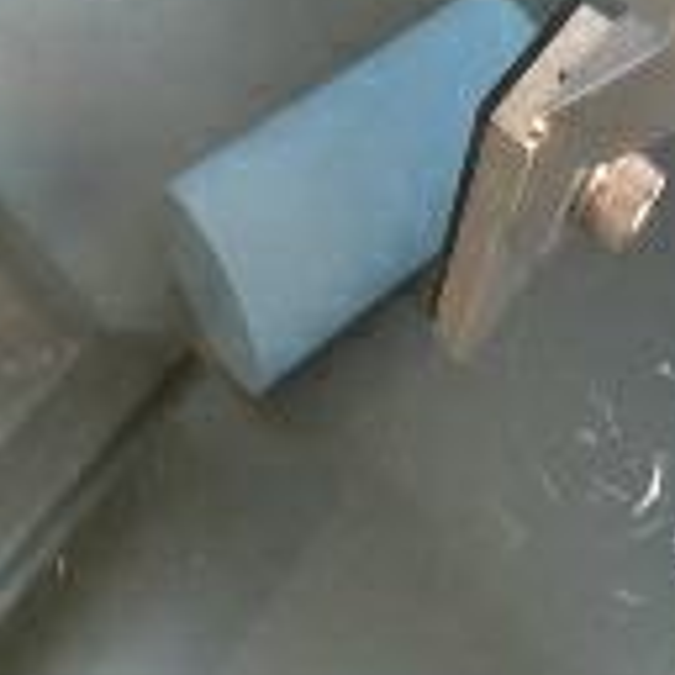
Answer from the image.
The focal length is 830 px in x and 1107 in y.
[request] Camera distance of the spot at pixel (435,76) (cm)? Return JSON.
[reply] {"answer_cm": 20.0}
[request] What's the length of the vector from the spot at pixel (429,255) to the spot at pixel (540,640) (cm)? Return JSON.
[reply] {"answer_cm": 6.8}
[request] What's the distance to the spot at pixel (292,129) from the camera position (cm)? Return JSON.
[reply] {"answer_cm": 18.8}
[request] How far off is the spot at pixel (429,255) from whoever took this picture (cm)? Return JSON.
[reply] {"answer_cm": 20.2}
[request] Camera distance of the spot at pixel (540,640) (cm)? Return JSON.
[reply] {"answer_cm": 18.5}
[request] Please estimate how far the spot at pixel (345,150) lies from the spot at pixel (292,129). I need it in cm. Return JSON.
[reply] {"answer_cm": 1.3}
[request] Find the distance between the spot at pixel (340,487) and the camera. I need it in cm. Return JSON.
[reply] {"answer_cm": 18.8}
